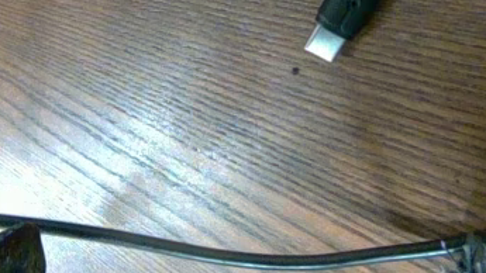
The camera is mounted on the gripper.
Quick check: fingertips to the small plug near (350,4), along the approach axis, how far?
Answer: Approximately 0.028 m
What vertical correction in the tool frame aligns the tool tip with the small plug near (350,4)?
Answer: 0.045 m up
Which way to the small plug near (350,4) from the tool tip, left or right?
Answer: Right
